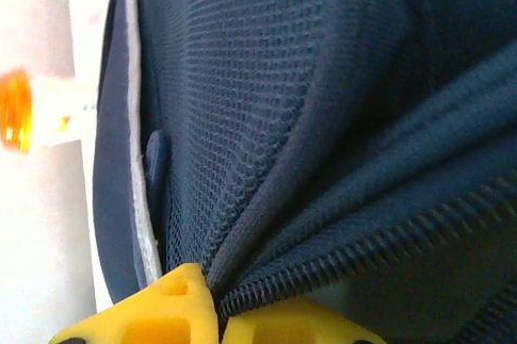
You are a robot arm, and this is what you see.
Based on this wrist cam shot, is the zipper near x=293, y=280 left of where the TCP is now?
nope
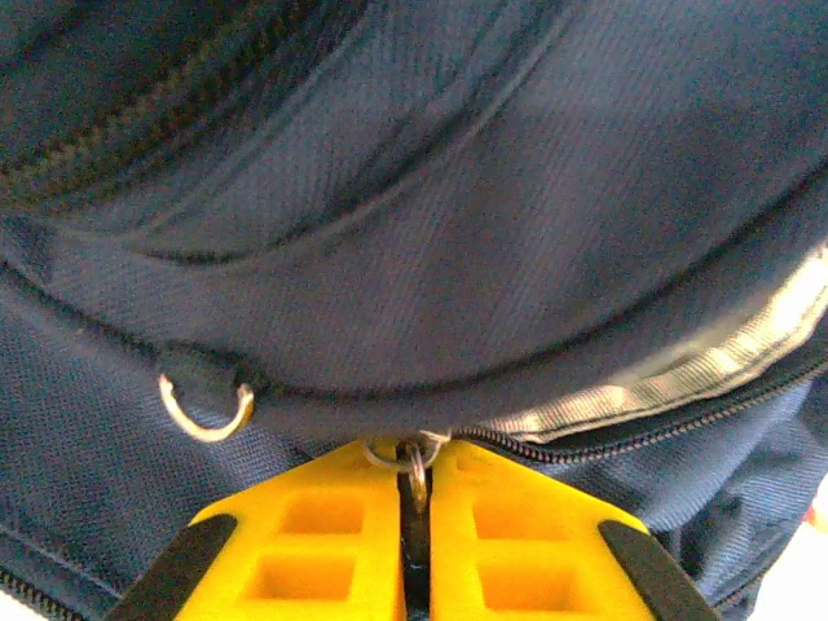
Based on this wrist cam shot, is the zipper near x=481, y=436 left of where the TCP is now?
nope
